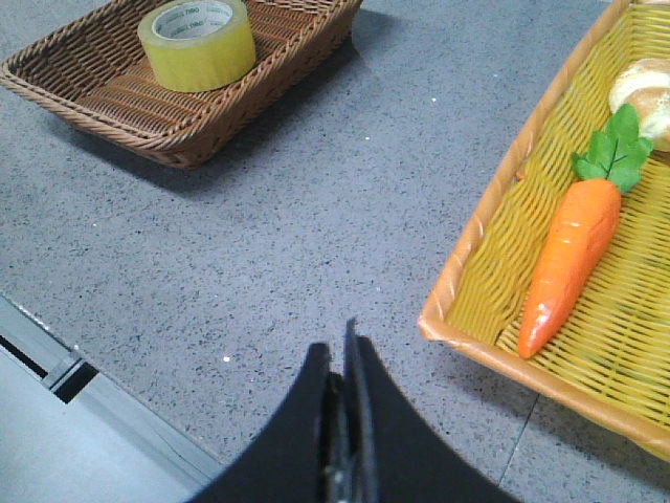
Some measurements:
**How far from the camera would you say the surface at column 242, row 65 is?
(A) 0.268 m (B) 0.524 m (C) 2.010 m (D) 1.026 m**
(B)

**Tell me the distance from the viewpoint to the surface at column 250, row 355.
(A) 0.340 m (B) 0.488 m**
(A)

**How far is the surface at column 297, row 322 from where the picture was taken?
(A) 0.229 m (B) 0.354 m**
(B)

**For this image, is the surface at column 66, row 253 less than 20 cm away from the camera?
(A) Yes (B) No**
(B)

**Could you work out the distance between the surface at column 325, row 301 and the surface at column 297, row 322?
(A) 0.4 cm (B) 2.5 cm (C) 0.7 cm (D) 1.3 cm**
(B)

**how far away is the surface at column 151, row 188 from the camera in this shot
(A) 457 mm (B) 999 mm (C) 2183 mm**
(A)

